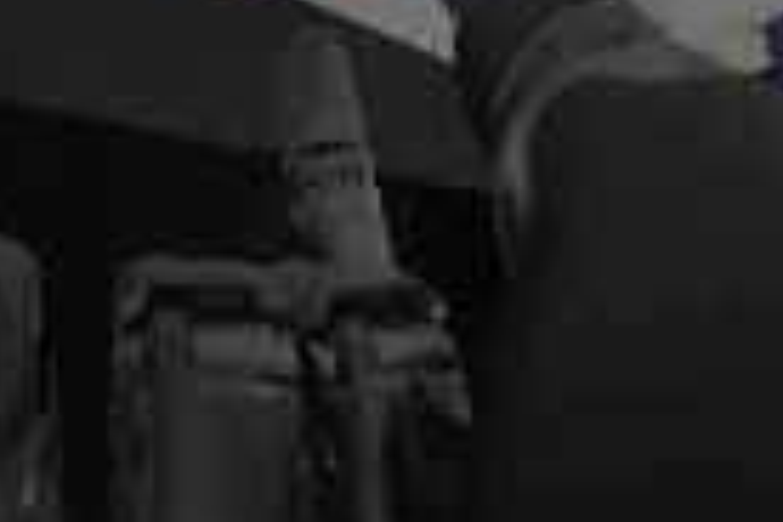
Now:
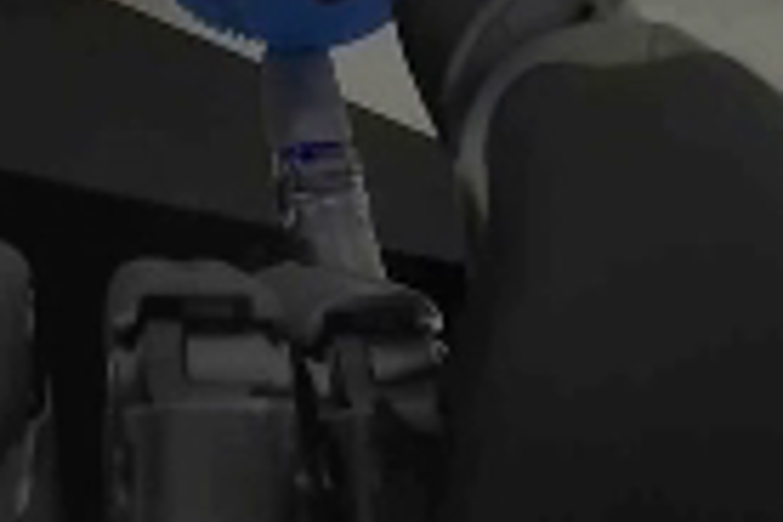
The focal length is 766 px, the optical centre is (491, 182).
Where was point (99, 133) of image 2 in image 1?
[156, 78]
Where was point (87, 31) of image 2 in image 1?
out of view
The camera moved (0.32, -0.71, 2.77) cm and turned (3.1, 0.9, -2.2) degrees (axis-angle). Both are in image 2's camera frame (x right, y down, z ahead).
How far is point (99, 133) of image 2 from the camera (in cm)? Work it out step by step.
Same point in image 1: (156, 78)
Lens distortion: too large to triangulate
Estimated depth ≈ 21.3 cm
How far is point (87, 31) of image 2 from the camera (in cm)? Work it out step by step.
Same point in image 1: out of view, so can't triangulate
Estimated depth ≈ 17.0 cm
